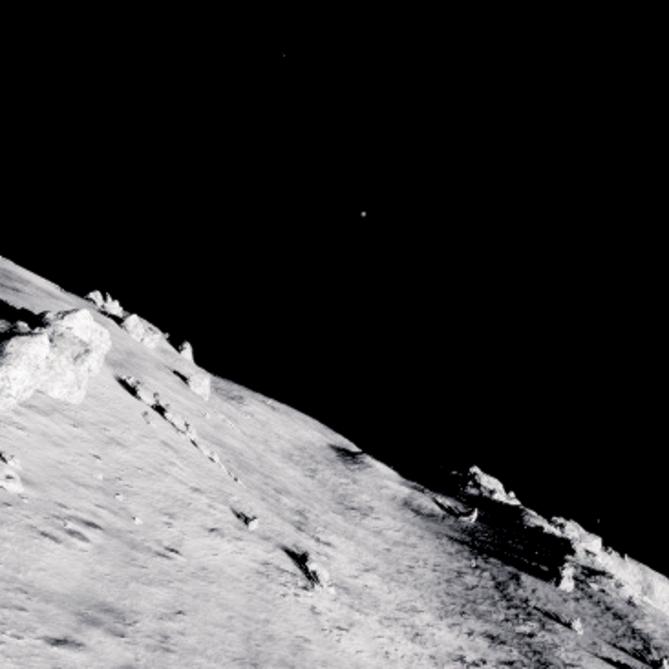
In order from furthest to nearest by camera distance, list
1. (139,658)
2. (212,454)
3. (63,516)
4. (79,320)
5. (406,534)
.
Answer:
(406,534) → (212,454) → (79,320) → (63,516) → (139,658)

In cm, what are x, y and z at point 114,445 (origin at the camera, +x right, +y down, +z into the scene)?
(-775, 408, 2029)

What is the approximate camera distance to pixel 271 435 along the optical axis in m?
78.1

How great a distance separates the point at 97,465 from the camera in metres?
17.9

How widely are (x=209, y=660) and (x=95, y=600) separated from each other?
2.60m

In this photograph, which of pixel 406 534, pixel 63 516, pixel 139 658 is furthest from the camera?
pixel 406 534

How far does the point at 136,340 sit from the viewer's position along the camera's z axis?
75.2m

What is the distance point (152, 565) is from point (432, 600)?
3055 centimetres

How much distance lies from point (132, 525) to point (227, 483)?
1072 cm

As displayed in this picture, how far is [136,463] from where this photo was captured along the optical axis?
20.3m

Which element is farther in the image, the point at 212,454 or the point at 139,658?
the point at 212,454

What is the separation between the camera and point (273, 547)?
23.0 metres

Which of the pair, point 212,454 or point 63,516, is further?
point 212,454

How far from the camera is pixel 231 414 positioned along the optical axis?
73.6 meters

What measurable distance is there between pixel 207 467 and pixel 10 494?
14.3 metres

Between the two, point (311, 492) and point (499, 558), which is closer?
point (311, 492)

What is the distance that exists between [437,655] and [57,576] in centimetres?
1981

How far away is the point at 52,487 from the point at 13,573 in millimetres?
5145

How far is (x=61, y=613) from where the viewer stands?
9.07 m

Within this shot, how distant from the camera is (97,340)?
23.7 meters

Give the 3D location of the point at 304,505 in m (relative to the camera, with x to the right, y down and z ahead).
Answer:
(-2.41, 14.16, 45.63)

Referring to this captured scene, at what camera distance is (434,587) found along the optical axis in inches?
1791

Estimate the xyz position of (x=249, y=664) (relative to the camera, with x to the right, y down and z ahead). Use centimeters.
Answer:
(-189, 741, 1204)
